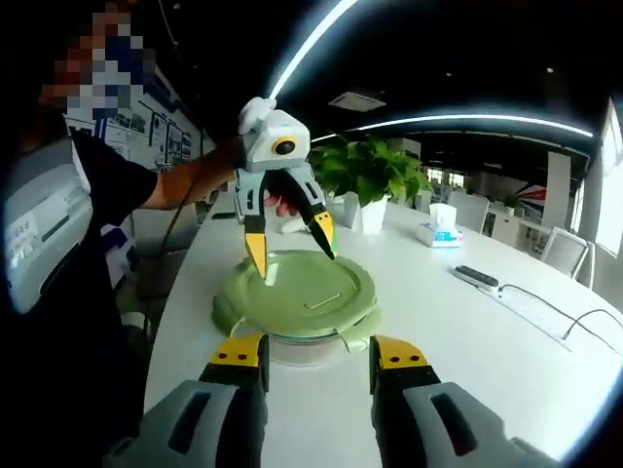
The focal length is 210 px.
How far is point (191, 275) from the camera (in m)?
0.338
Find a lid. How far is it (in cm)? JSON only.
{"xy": [312, 296], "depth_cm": 20.6}
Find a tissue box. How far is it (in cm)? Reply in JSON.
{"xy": [433, 238], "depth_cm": 56.0}
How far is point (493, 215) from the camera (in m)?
2.226
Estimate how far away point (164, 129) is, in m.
2.280
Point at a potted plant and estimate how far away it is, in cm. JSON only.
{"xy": [366, 171], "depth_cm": 56.1}
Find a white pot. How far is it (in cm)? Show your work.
Location: (364, 219)
Edge pixels: (344, 212), (384, 215)
Apparent size = √((384 - 344)² + (215 - 212)²) = 40 px
Actual size ≈ 13.8 cm
Distance from the camera = focal length × actual size / apparent size = 210 × 13.8 / 40 = 72.5 cm
